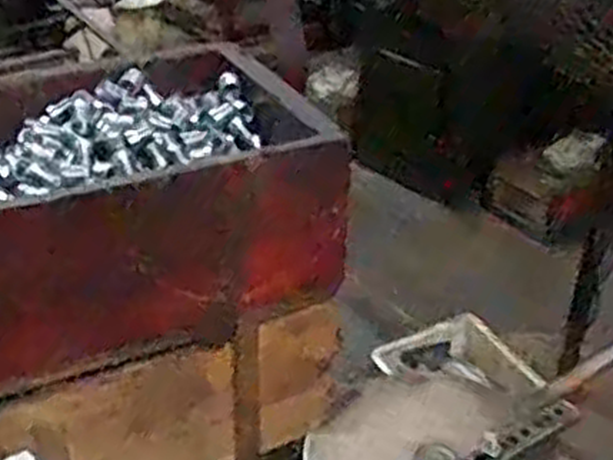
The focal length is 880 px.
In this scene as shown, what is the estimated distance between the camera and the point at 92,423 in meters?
0.699

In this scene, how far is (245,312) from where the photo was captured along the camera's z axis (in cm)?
71.7

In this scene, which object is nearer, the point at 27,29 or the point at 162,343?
the point at 162,343

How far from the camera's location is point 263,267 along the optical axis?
0.700 m

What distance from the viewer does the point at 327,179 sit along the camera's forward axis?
26.87 inches

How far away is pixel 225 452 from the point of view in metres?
0.787

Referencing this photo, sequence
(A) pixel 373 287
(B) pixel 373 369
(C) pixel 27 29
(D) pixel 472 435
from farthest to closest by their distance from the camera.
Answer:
(C) pixel 27 29 > (A) pixel 373 287 > (B) pixel 373 369 > (D) pixel 472 435

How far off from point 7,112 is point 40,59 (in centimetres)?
21.1

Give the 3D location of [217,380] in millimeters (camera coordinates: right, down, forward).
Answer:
(-75, 128, 739)

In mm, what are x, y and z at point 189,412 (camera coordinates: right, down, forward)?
(-101, 156, 746)

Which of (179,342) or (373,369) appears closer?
(179,342)

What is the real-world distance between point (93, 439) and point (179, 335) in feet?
0.368

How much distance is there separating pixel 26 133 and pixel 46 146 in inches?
2.17

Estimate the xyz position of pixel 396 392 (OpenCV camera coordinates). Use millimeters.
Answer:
(72, 129, 699)

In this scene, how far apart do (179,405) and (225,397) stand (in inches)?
1.60

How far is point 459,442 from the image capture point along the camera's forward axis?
2.144 feet

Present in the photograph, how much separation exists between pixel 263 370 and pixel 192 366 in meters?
0.070

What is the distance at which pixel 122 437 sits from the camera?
2.367 ft

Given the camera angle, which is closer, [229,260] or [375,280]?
[229,260]

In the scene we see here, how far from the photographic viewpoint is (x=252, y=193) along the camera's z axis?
656 millimetres

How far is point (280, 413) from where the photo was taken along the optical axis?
0.797 meters

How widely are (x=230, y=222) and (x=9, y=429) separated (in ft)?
0.759

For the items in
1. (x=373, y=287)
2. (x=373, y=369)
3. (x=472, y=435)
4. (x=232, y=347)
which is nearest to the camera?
(x=472, y=435)
